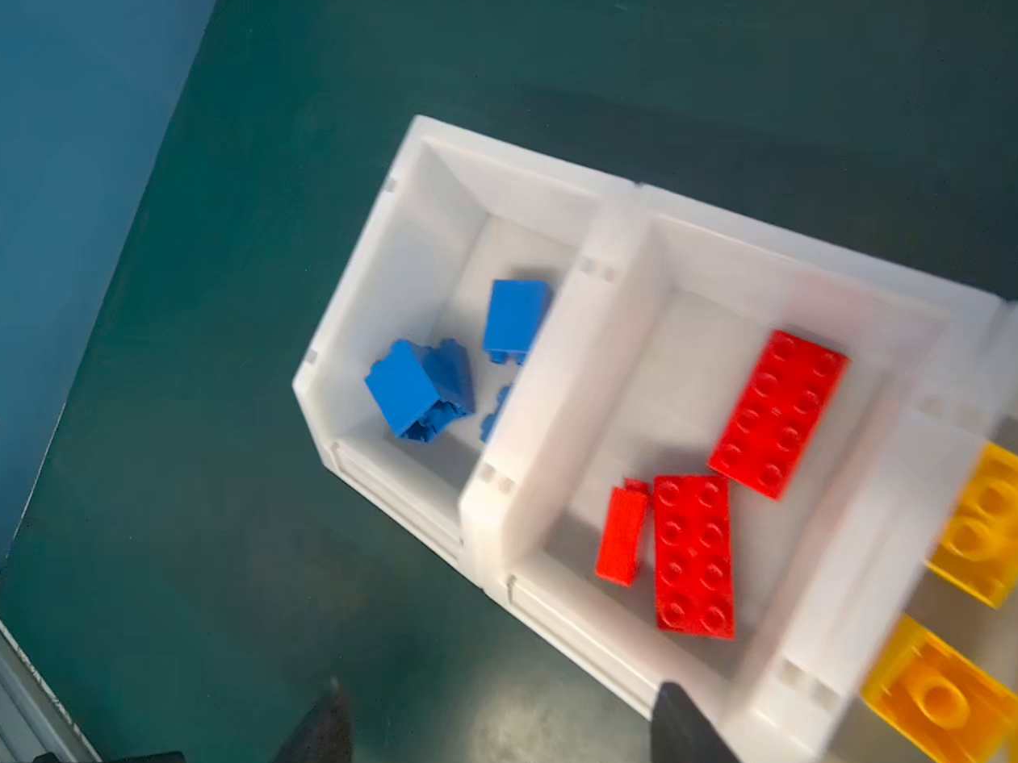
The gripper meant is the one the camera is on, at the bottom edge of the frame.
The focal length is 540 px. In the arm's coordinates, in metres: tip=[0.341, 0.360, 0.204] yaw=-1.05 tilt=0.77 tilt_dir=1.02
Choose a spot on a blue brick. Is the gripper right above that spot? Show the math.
Blue brick: pixel (520, 298)
Where the gripper would land: (644, 598)
Offset right in the image ≈ -0.055 m
Offset up in the image ≈ 0.146 m
Image right, in the arm's axes = (cos(yaw), sin(yaw)) = (cos(-1.05), sin(-1.05)) = (0.498, -0.867)
Image up, in the arm's axes = (-sin(yaw), cos(yaw)) = (0.867, 0.498)
Move = offset right × image right + offset up × image up = -0.055 × (0.498, -0.867) + 0.146 × (0.867, 0.498) = (0.099, 0.120) m
Goal = tip + move = (0.341, 0.360) + (0.099, 0.120) = (0.440, 0.480) m
Distance to move = √(0.099² + 0.120²) = 0.156 m
Lined up (within 0.02 m)? 0.156 ≥ 0.02, so no
